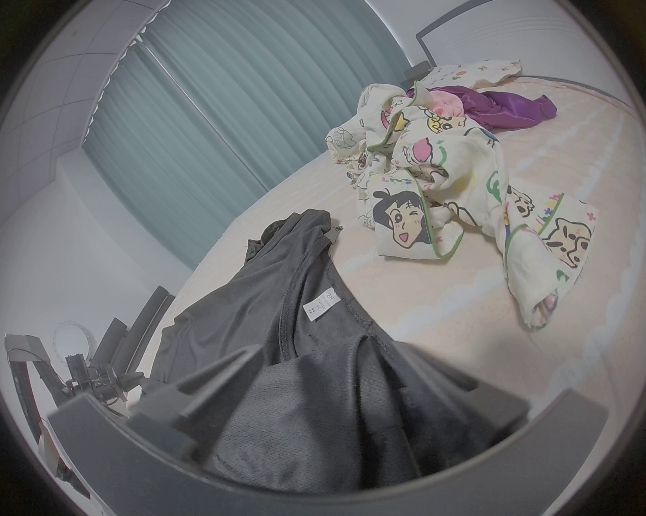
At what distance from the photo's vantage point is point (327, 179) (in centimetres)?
44.9

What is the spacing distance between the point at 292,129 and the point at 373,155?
1423 millimetres

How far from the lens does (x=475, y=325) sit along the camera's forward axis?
2.95 inches

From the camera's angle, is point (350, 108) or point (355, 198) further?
point (350, 108)

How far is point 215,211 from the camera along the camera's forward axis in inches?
66.25

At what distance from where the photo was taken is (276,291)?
19.2 cm

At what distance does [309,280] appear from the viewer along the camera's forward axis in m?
0.169

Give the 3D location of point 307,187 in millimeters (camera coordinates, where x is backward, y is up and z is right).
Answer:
(-529, 223, -49)

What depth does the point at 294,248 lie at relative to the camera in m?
0.200

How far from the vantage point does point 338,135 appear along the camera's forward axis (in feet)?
0.830

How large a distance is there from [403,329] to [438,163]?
0.115 m

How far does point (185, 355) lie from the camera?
23.0 centimetres

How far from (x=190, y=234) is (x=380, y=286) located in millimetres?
2429

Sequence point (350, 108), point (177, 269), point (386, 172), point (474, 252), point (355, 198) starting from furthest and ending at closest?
1. point (177, 269)
2. point (350, 108)
3. point (355, 198)
4. point (386, 172)
5. point (474, 252)

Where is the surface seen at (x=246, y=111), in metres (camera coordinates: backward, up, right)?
(-1.106, 1.218, -0.635)

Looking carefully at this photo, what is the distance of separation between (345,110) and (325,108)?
166 mm

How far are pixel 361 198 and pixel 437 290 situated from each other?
0.422ft

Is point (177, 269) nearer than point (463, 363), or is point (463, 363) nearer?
point (463, 363)

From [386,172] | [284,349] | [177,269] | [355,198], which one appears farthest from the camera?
[177,269]

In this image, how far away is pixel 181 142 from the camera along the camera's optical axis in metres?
1.179

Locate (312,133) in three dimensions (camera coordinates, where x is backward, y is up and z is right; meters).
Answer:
(-1.267, 1.045, -0.088)

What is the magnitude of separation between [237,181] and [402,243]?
1782 mm
